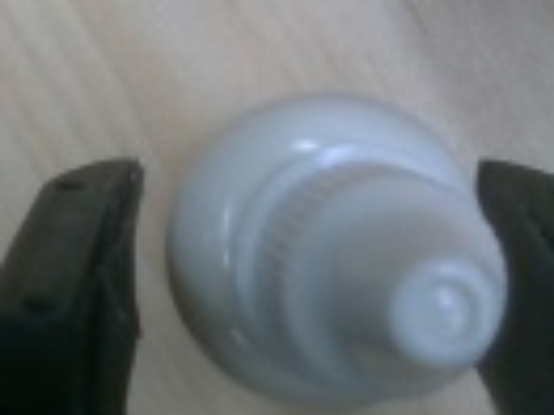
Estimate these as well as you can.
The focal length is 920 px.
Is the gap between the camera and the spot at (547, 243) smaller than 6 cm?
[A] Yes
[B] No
[B] No
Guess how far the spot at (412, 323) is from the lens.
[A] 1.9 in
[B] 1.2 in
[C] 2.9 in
[C] 2.9 in
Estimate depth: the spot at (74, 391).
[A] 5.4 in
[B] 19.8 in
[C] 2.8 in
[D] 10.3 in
[C] 2.8 in
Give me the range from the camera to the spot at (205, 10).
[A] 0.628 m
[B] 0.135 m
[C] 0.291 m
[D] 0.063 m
[B] 0.135 m
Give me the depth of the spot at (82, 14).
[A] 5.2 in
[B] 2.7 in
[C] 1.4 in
[A] 5.2 in
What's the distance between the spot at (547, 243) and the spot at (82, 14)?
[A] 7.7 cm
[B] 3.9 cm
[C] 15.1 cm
[A] 7.7 cm
